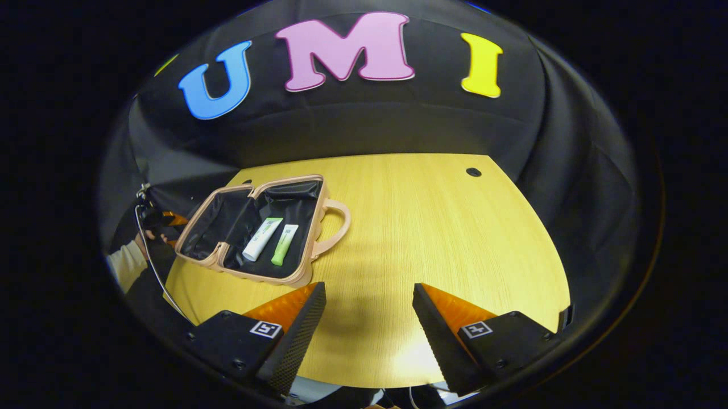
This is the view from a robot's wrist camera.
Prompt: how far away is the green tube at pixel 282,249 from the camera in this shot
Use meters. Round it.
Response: Maybe 0.36 meters.

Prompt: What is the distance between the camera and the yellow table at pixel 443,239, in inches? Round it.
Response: 15 inches.

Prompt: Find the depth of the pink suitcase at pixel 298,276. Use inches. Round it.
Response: 11 inches or so.

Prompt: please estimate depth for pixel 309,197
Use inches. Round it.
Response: The depth is 19 inches.

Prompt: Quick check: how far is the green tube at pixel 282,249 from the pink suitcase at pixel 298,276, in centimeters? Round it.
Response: 10 centimeters

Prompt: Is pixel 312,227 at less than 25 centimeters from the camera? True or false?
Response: False.

